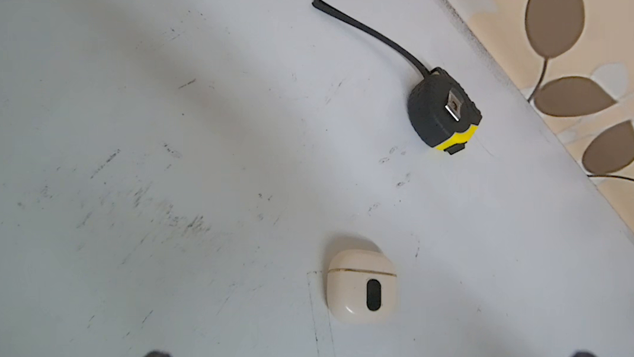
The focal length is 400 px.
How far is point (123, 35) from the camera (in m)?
0.24
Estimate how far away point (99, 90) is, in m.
0.22
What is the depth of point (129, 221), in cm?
21.1
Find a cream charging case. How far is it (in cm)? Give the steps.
Position in the image: (362, 272)
Opposite edges: (326, 286), (397, 286)
Span in the image = 397 - 326 = 71 px
Real span ≈ 5.0 cm
Depth = focal length · real span / span in the image = 400 · 5.0 / 71 = 28.2 cm
